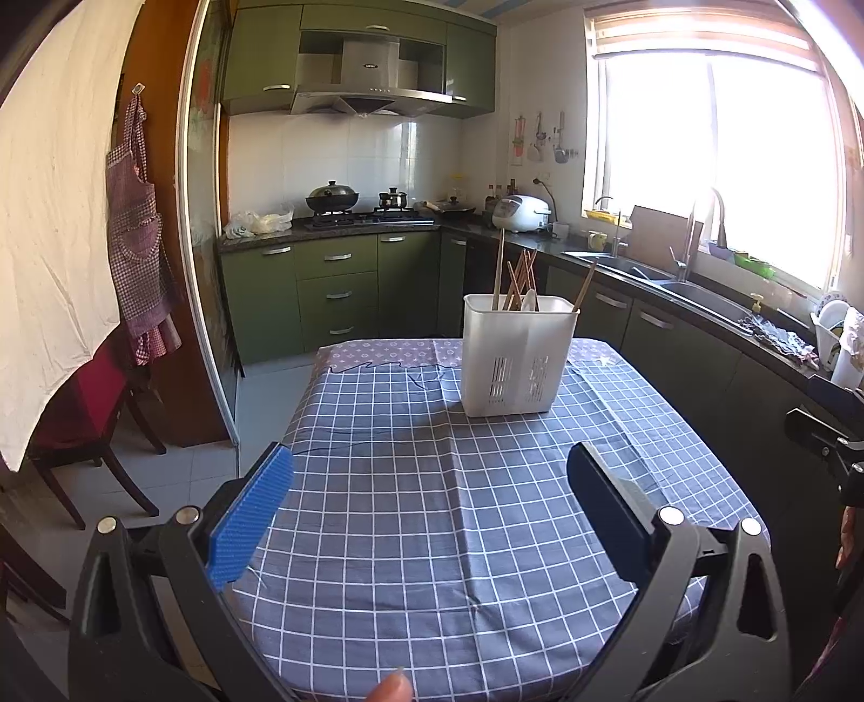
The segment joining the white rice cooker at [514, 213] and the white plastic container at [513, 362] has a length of 58.2 inches.
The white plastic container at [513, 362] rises 6.0 inches from the work surface.
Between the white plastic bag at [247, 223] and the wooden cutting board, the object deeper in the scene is the white plastic bag.
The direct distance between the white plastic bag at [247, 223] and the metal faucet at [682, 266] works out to 84.3 inches.
